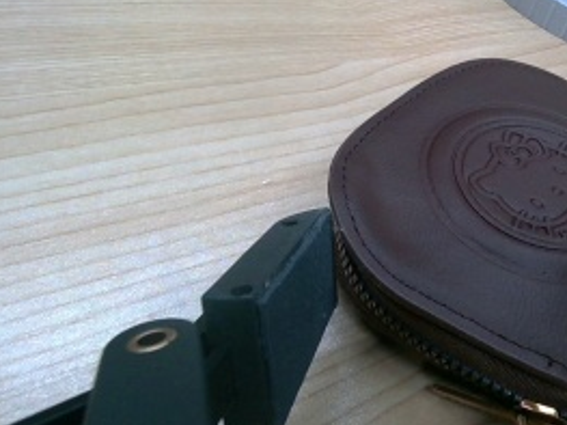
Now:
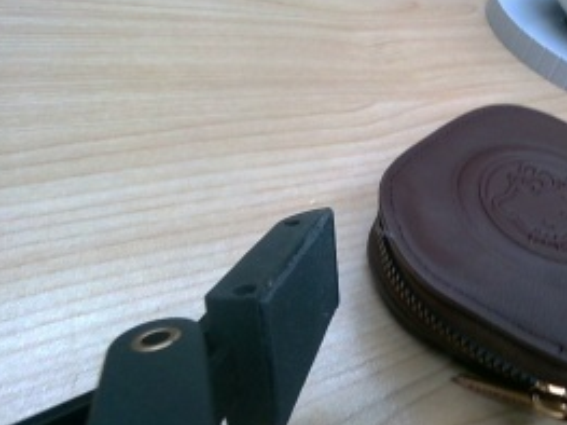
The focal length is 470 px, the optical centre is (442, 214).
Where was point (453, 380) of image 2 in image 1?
[427, 389]
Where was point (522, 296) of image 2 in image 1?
[502, 296]
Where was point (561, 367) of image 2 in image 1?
[551, 384]
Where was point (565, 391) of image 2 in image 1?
[556, 411]
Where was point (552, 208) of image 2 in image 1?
[542, 183]
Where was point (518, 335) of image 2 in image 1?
[496, 345]
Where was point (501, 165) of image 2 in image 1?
[481, 132]
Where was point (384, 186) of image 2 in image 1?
[336, 167]
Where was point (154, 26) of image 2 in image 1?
out of view
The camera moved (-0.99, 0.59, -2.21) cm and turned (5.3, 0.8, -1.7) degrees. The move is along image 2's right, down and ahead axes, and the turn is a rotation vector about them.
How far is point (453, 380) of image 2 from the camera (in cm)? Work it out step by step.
Same point in image 1: (427, 389)
Lens distortion: small
Without the rotation = (427, 389) rotated by (-5.3, -0.8, 1.7) degrees = (414, 440)
Parallax in y = 440 - 380 = 60 px
Pixels from centre = 440 - 214 = 226 px
Depth = (focal length · move down - pixels from centre · move ahead) / parallax = (470 · 0.59 - 226 · (-2.21)) / 60 = (277.3 - (-499.46)) / 60 = 776.76 / 60 = 12.9 cm
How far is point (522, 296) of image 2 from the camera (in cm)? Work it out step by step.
Same point in image 1: (502, 296)
Lens distortion: small
Without the rotation = (502, 296) rotated by (-5.3, -0.8, 1.7) degrees = (493, 343)
Parallax in y = 343 - 296 = 47 px
Pixels from centre = 343 - 214 = 129 px
Depth = (focal length · move down - pixels from centre · move ahead) / parallax = (470 · 0.59 - 129 · (-2.21)) / 47 = (277.3 - (-285.09)) / 47 = 562.39 / 47 = 12.0 cm
